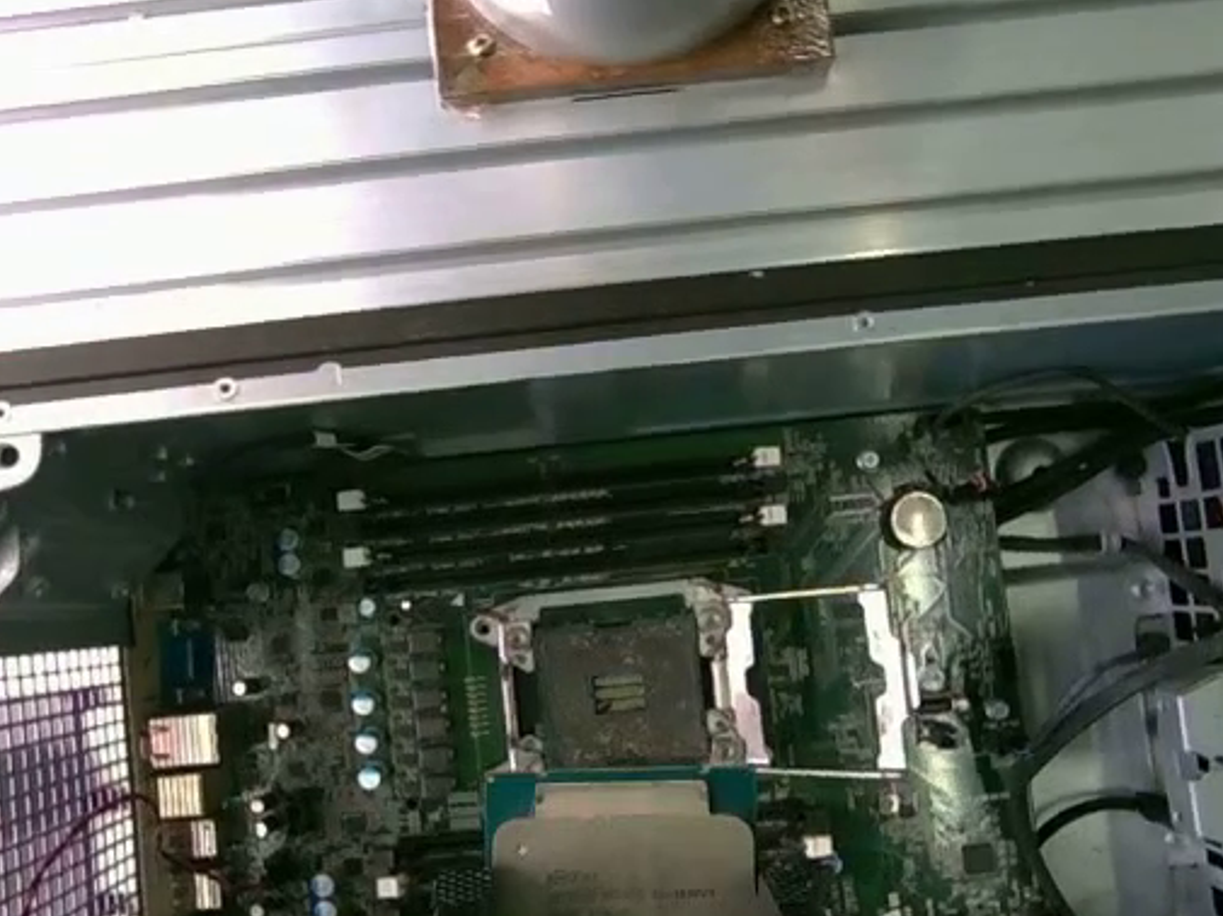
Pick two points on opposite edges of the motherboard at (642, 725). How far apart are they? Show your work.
Actual size ≈ 30.3 cm
Edge pixels: (148, 743), (1017, 713)
Size in the image = √((1017 − 148)² + (743 − 713)²) = 870 px
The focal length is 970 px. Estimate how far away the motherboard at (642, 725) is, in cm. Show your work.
Distance from the camera = focal length × actual size ÷ size in the image = 970 × 30.3 ÷ 870 = 33.8 cm
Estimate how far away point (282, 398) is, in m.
0.206
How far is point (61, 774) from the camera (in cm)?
27.3
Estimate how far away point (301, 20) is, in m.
0.391
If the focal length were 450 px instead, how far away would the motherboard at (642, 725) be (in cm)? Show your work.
Distance from the camera = focal length × actual size ÷ size in the image = 450 × 30.3 ÷ 870 = 15.7 cm
